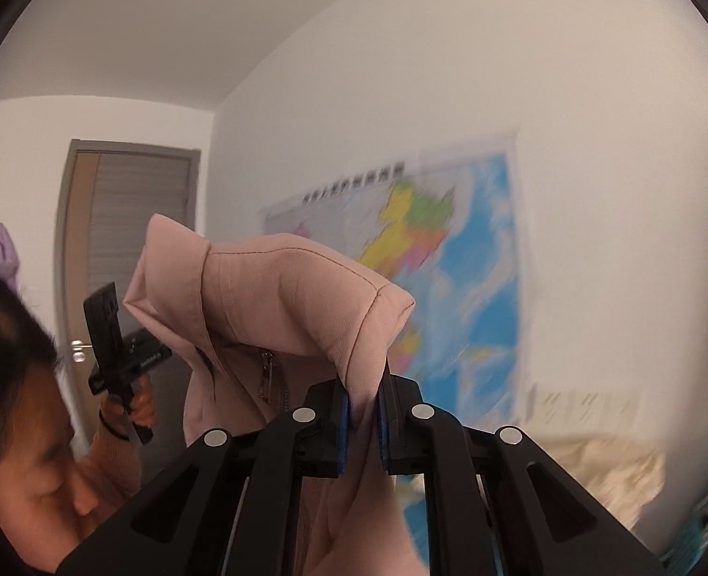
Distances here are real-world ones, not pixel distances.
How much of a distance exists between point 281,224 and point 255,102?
2.522ft

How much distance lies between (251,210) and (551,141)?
1.156 meters

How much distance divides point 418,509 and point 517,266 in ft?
1.901

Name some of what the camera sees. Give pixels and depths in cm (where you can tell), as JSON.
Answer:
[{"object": "pink garment", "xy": [289, 300]}, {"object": "door", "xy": [121, 273], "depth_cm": 127.6}]

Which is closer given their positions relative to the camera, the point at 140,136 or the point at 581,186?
the point at 581,186

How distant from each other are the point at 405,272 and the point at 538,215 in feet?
1.142

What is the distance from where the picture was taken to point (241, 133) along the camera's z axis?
1282mm

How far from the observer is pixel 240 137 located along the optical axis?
1.292 m

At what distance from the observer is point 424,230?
2.172 ft

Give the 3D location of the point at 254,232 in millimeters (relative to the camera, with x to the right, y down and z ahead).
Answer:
(-430, -239, 1182)

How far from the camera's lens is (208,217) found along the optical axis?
1.550 m

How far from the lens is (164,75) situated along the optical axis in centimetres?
112.5

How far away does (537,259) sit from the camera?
494 millimetres

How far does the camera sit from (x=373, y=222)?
2.496 feet

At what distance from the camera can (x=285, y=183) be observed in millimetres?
1024

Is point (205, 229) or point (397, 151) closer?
point (397, 151)

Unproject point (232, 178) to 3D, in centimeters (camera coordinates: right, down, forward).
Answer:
(-62.8, -57.0, 132.9)

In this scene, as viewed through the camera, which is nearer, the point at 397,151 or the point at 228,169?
the point at 397,151
